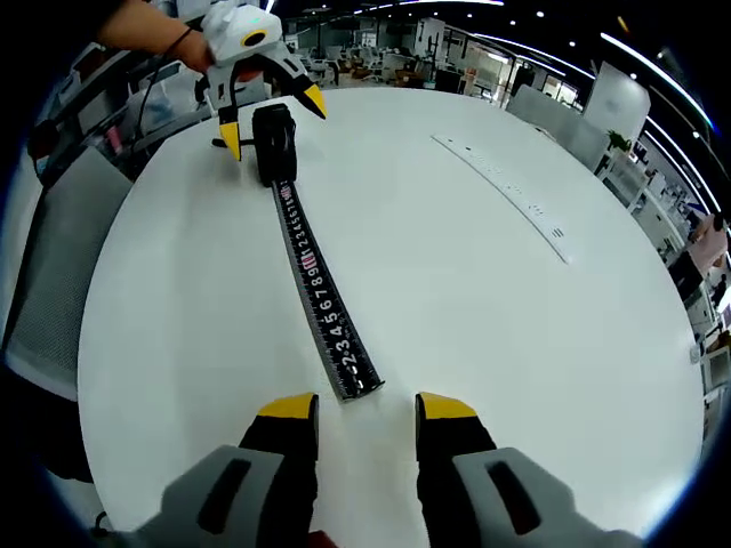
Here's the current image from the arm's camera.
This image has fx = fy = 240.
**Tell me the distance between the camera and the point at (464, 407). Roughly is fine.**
It's 9 cm away.

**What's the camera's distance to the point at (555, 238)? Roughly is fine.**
The camera is 23 cm from the point at (555, 238).

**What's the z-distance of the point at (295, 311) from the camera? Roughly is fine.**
The depth is 15 cm.

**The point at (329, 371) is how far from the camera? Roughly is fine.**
Looks like 13 cm.

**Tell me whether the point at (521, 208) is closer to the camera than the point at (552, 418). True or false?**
False

